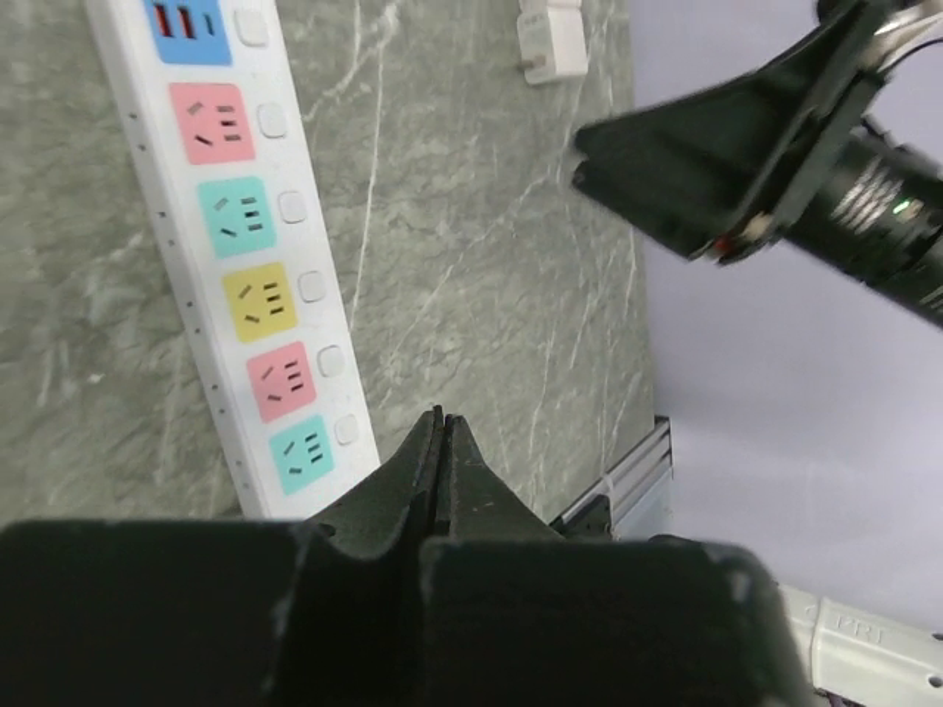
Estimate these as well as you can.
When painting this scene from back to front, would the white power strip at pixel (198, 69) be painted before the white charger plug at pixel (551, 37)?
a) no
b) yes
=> a
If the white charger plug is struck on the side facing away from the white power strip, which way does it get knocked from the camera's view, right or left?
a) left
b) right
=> a
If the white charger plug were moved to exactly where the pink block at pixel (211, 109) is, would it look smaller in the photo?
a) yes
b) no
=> b
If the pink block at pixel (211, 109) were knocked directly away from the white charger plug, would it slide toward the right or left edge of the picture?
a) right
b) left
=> b
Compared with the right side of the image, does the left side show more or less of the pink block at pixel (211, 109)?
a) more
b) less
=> a
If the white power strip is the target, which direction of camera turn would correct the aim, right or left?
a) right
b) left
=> b
